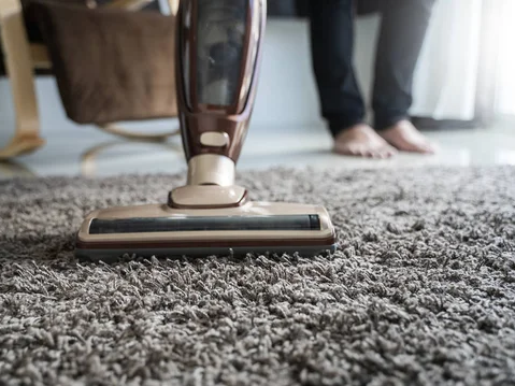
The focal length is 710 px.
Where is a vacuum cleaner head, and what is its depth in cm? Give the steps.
Location: (205, 230)
Edge pixels: (79, 234), (332, 228)
Span in pixels = sqrt((332 - 79)**2 + (234 - 228)**2) = 253 px
Physical span ~ 24.6 cm
Distance from the camera = focal length * physical span / span in pixels = 710 * 24.6 / 253 = 69.0 cm
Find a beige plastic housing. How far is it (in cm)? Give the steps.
Location: (205, 237)
Edge pixels: (79, 232), (332, 226)
Span in pixels = sqrt((332 - 79)**2 + (232 - 226)**2) = 253 px
Physical span ~ 24.4 cm
Distance from the camera = focal length * physical span / span in pixels = 710 * 24.4 / 253 = 68.5 cm
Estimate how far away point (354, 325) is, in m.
0.549
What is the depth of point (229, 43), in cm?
80.6
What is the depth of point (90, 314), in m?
0.576
